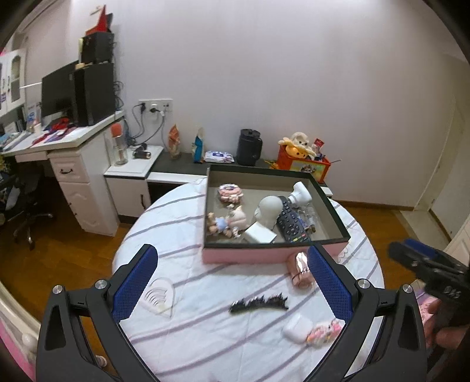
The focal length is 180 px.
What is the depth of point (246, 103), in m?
1.092
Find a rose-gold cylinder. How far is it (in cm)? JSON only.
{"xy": [303, 270], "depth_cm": 26.4}
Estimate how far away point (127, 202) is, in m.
1.063
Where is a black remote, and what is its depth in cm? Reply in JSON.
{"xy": [291, 222], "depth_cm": 36.2}
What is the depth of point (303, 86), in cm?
100.2
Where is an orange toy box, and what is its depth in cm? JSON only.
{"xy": [304, 166], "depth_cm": 110.6}
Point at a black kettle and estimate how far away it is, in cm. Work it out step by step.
Position in the image: (249, 147)
Opposite edges: (237, 145), (261, 149)
Size in pixels = √((261 − 237)² + (149 − 145)²) = 24 px
Real size ≈ 15.9 cm
Depth = focal length × real size / size in pixels = 180 × 15.9 / 24 = 119.2 cm
